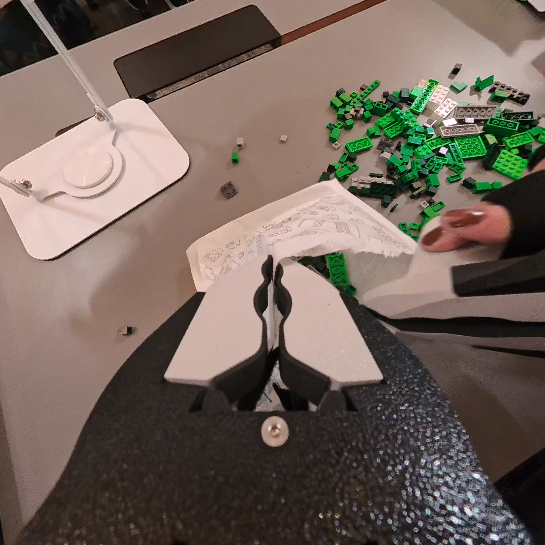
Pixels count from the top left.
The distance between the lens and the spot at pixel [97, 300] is 10 inches.
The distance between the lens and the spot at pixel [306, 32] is 14 inches.
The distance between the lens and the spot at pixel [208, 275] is 10 inches.
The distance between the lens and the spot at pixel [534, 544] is 7 inches.
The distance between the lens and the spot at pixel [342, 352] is 3 inches.
